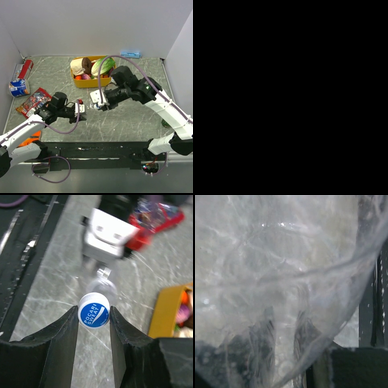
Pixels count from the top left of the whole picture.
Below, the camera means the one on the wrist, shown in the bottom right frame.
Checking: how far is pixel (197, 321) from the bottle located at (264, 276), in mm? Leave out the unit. 133
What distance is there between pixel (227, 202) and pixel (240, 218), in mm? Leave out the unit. 44
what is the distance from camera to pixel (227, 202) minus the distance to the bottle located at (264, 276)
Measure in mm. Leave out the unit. 45
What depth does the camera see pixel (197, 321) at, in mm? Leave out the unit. 285
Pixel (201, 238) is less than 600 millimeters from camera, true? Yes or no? yes
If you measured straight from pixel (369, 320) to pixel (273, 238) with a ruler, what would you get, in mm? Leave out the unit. 215
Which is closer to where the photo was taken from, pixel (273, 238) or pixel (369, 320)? pixel (369, 320)
